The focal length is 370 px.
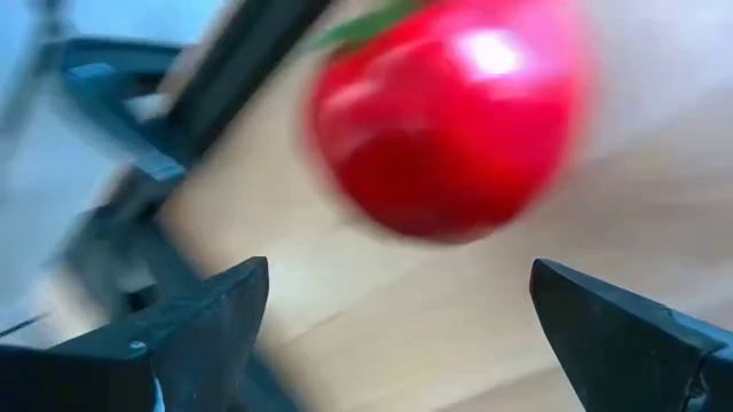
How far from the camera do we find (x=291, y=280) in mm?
189

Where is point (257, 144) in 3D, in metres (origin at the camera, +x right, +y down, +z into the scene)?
(-0.052, -0.030, 0.172)

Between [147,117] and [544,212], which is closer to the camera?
[544,212]

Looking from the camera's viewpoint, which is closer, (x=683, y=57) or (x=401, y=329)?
(x=683, y=57)

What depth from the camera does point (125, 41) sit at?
17.8cm

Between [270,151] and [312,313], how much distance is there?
8.4 centimetres

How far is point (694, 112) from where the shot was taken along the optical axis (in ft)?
0.354

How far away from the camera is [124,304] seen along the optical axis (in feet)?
0.734

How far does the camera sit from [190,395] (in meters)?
0.064

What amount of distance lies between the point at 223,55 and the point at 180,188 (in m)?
0.084

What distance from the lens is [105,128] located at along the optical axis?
0.150 m

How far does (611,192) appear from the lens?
0.122 meters

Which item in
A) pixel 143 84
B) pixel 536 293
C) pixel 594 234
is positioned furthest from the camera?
pixel 143 84

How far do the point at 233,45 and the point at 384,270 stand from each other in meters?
0.113

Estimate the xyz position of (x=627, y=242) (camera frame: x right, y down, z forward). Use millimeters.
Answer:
(87, 11, 125)

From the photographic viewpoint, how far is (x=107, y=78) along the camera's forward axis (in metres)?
0.163

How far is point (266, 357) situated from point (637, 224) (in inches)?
7.58

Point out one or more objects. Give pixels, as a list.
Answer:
- tomato [451,120]
